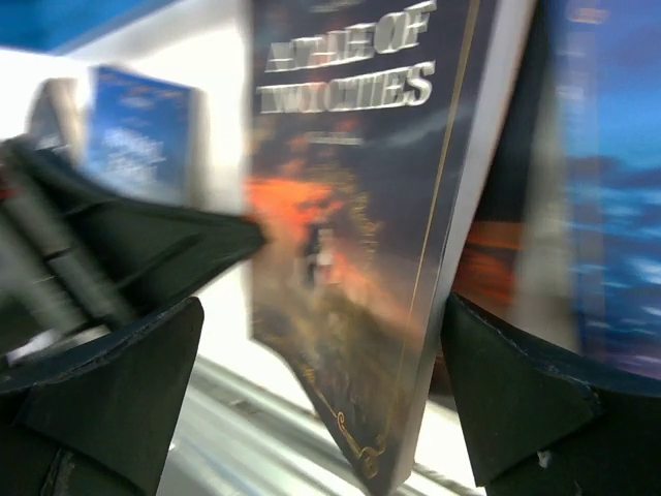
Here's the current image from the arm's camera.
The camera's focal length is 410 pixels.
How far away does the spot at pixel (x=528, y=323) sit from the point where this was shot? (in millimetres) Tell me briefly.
Roughly 151 millimeters from the viewpoint.

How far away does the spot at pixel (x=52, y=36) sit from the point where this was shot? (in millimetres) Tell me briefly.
Roughly 365 millimeters from the viewpoint.

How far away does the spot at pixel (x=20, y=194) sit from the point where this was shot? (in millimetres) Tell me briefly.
Roughly 169 millimeters from the viewpoint.

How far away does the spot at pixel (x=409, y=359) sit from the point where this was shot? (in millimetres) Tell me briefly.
Roughly 151 millimeters from the viewpoint.

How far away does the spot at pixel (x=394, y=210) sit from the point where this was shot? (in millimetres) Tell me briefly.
Roughly 148 millimeters from the viewpoint.

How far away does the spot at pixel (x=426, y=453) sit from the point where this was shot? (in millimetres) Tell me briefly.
Roughly 205 millimeters from the viewpoint.

